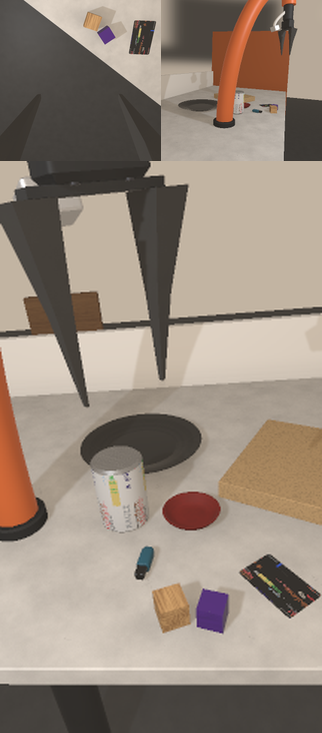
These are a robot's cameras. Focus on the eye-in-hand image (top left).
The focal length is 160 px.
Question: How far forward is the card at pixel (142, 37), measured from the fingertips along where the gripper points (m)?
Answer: 0.303m

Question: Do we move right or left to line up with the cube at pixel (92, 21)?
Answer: right

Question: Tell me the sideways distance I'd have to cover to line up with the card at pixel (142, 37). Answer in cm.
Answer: right: 16.2cm

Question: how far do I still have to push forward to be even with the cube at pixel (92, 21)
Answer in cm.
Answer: 26.9cm

